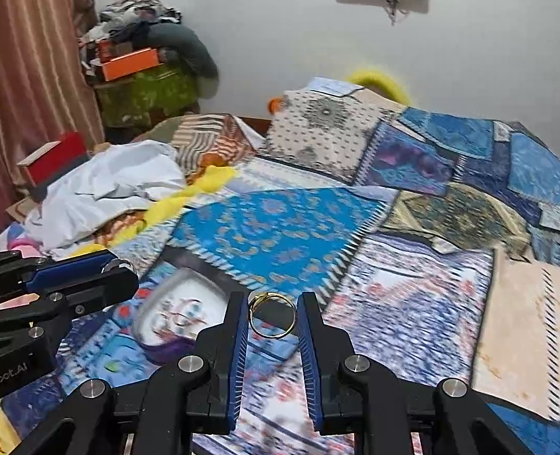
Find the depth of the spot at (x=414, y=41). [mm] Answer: 1126 mm
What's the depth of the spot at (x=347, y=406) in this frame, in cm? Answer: 6.9 cm
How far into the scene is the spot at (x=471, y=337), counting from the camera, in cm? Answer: 23.7 cm
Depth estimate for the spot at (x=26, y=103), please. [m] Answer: 1.222 m
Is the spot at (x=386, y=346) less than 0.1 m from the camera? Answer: no
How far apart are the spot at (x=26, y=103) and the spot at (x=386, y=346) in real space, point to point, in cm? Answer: 190.6 cm
